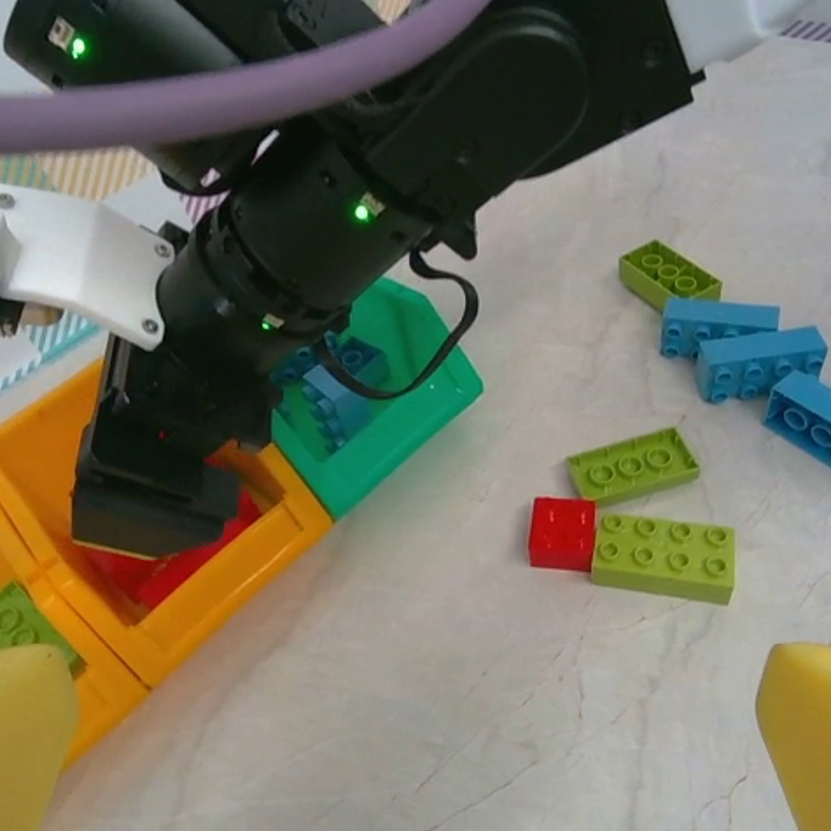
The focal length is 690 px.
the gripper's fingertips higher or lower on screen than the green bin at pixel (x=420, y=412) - Lower.
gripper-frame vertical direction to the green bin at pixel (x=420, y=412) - Down.
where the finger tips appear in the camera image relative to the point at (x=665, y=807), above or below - Above.
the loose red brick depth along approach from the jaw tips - 8.6 in.
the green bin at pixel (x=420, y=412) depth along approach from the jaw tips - 11.3 in.
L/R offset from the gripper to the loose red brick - Right by 3.0 in.
